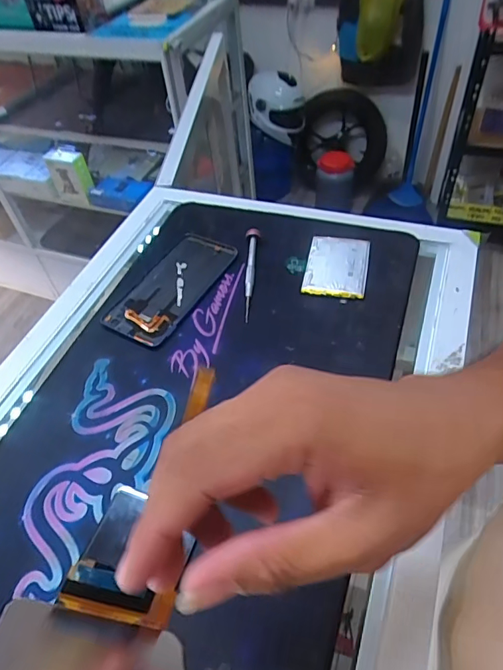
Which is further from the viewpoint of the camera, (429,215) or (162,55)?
(429,215)

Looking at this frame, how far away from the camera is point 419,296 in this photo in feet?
1.94

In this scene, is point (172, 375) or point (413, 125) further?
point (413, 125)

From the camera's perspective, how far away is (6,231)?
1.91 meters

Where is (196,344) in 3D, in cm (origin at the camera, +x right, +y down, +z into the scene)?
(-5.2, 0.9, 43.3)

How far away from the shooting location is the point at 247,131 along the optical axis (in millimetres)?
1834

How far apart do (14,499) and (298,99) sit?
276.6 cm

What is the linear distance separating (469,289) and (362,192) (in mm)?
2295

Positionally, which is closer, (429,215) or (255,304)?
(255,304)

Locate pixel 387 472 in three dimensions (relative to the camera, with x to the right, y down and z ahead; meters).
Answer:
(0.048, 0.049, 0.163)

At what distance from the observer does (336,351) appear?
41.5cm

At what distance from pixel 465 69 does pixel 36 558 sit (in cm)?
188.0

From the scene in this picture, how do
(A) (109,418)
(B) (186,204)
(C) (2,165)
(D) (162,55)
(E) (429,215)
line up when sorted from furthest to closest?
(E) (429,215), (C) (2,165), (D) (162,55), (B) (186,204), (A) (109,418)

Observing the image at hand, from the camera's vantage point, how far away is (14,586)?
313mm

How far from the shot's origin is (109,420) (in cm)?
39.0

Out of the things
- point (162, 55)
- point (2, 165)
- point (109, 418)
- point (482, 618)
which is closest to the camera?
point (482, 618)

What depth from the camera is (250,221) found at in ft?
1.83

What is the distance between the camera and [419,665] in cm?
29.3

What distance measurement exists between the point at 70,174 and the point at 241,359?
1.40 m

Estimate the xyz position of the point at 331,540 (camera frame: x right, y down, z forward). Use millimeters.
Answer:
(28, 72, 161)

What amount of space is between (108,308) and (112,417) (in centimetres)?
12.8

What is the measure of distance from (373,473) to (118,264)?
0.46 m

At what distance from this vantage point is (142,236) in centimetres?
58.9
